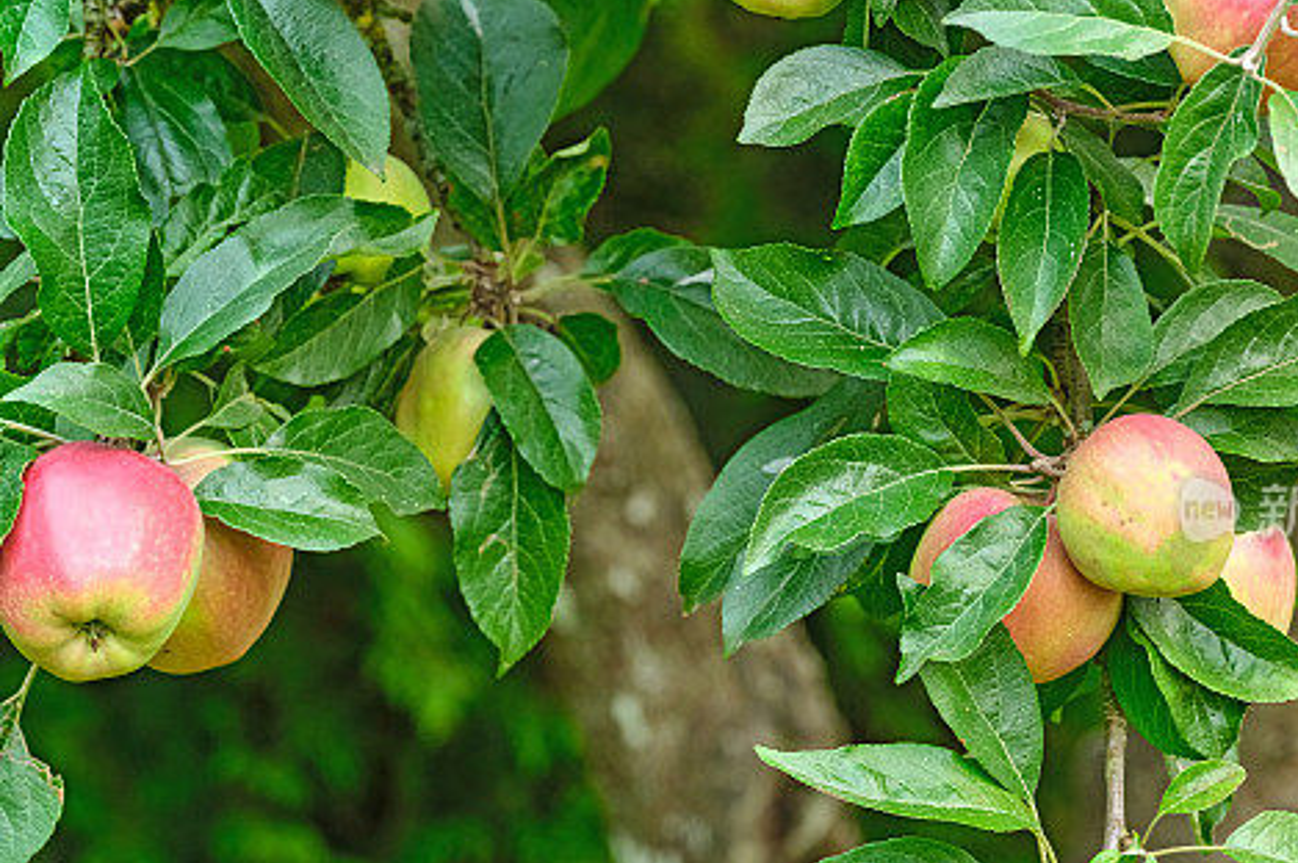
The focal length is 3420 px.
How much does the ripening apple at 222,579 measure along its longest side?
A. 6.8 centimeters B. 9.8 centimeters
A. 6.8 centimeters
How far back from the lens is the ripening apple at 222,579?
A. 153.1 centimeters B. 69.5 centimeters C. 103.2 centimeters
C. 103.2 centimeters
